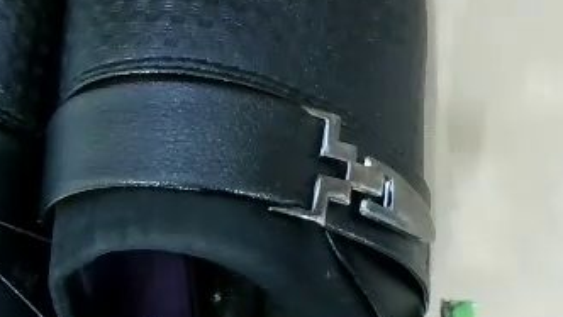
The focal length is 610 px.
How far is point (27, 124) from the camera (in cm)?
13.5
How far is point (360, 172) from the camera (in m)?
0.123
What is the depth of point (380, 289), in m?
0.124
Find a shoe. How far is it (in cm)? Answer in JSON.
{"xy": [236, 202], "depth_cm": 10.9}
